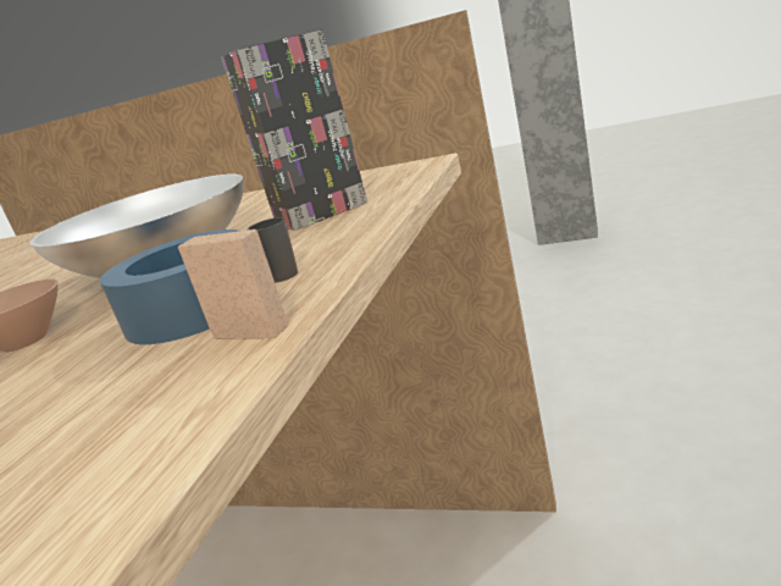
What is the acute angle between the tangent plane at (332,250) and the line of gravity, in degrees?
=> 90
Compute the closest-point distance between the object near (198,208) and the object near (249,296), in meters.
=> 0.148
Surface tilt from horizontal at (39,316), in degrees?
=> 56
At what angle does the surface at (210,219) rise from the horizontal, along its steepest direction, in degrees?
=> 57
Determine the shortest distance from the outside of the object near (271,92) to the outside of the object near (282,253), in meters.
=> 0.128
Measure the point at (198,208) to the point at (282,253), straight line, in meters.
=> 0.117
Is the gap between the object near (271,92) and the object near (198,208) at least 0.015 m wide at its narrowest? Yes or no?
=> Yes
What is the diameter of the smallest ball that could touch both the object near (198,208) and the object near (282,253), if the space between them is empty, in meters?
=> 0.080
